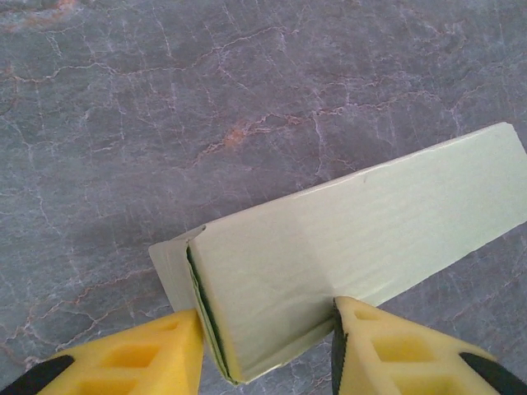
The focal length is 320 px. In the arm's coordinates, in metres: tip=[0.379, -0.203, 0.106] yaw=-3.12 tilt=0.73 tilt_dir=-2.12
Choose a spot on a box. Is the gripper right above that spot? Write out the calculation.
Box: at (370, 223)
Where the gripper would land: (263, 318)
Offset right in the image ≈ 0.035 m
Offset up in the image ≈ 0.028 m
Image right, in the arm's axes = (cos(yaw), sin(yaw)) = (cos(-3.12), sin(-3.12)) = (-1.000, -0.022)
Image up, in the arm's axes = (-sin(yaw), cos(yaw)) = (0.022, -1.000)
Move = offset right × image right + offset up × image up = 0.035 × (-1.000, -0.022) + 0.028 × (0.022, -1.000) = (-0.034, -0.029) m
Goal = tip + move = (0.379, -0.203) + (-0.034, -0.029) = (0.345, -0.232) m
Distance to move = √((-0.034)² + (-0.029)²) = 0.045 m
Lined up (within 0.02 m)? 0.045 ≥ 0.02, so no
